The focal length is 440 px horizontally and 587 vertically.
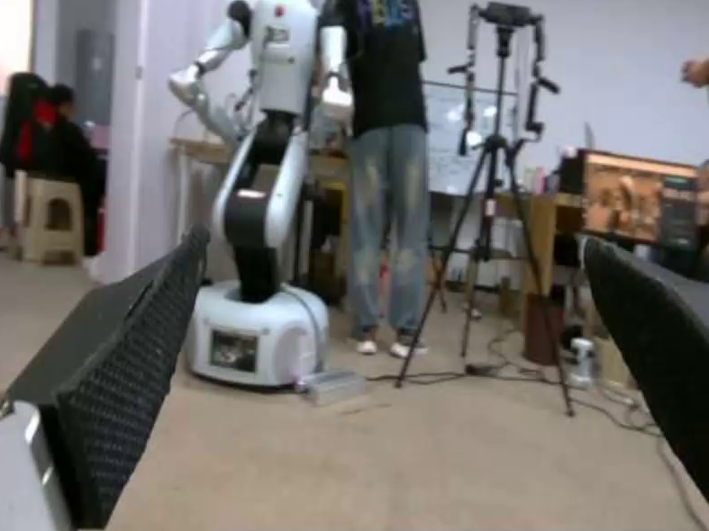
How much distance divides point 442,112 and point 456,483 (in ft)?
8.59

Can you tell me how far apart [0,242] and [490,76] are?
361.9cm

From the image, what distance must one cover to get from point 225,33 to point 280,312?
0.90 m

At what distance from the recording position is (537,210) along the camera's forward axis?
2623mm

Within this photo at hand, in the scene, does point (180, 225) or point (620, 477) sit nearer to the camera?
point (620, 477)

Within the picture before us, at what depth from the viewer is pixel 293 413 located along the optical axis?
136.9 cm

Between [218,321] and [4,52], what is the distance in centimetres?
372.4

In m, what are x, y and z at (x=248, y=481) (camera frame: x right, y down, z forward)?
(-0.245, 0.375, 1.018)

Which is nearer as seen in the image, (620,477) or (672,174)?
(620,477)

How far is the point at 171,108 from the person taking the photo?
83.78 inches

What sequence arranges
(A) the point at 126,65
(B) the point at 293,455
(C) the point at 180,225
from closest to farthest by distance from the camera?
1. (B) the point at 293,455
2. (A) the point at 126,65
3. (C) the point at 180,225

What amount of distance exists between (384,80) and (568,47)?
7.857 ft

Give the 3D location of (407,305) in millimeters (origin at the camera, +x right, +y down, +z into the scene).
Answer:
(237, 135, 1966)

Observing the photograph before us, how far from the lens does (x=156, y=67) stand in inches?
76.36

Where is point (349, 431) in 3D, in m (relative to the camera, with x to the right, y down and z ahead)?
(-0.016, 0.368, 1.301)

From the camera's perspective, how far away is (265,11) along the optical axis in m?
1.70

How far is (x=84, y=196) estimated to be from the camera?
2864 mm

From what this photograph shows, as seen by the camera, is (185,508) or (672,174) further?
(672,174)

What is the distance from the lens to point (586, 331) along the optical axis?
2231mm

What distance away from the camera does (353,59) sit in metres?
1.92

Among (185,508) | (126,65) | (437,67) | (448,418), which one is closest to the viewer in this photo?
(185,508)

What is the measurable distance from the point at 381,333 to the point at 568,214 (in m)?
1.19

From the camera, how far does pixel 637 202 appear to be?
6.913ft
